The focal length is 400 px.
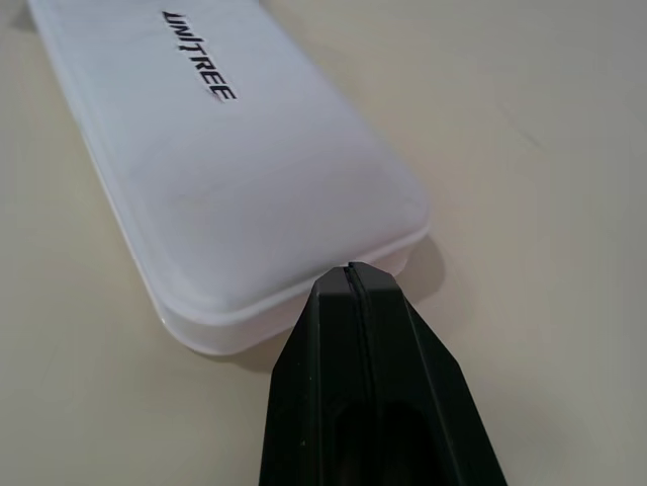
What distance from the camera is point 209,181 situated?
0.102m

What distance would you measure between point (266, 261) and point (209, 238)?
0.015 meters

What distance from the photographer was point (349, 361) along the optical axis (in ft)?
0.201

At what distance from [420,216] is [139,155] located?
0.077 meters

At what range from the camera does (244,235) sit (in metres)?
0.095

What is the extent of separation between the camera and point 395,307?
0.070 meters

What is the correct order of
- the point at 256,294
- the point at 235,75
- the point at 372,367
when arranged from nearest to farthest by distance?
the point at 372,367 → the point at 256,294 → the point at 235,75

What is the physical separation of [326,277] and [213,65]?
0.087 meters

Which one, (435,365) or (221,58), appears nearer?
(435,365)

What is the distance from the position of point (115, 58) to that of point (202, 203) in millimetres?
60

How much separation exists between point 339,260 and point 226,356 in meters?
0.037

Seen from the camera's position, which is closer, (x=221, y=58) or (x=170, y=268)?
(x=170, y=268)

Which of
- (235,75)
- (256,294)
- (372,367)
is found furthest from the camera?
(235,75)

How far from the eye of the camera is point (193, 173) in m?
0.103

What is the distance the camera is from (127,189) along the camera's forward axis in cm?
9.9

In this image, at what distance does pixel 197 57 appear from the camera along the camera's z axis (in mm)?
126

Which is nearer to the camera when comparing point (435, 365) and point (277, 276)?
point (435, 365)

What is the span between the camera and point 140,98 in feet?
0.360

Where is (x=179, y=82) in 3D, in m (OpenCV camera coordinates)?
(-0.042, -0.048, 0.118)

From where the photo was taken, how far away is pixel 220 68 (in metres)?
0.124

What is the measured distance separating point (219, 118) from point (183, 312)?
0.187ft

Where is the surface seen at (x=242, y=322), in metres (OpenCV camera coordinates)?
(-0.017, 0.018, 0.088)

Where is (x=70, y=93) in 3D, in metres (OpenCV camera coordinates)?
(-0.072, -0.043, 0.113)
